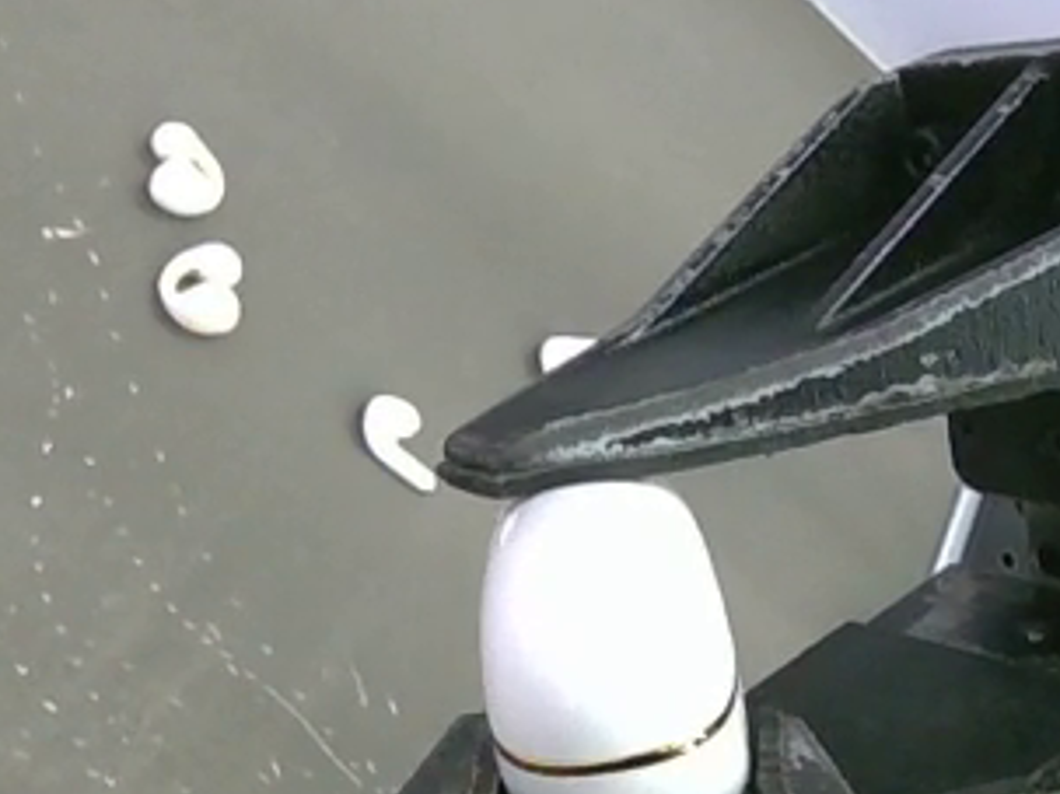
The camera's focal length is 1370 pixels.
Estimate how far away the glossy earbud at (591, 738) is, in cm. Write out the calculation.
Actual size ≈ 2.2 cm
Edges: (498, 755), (742, 712)
Apparent size = √((742 − 498)² + (755 − 712)²) = 248 px
Distance = focal length × actual size ÷ apparent size = 1370 × 2.2 ÷ 248 = 12.2 cm
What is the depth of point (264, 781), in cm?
37.2
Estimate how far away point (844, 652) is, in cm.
18.4
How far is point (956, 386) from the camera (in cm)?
13.0
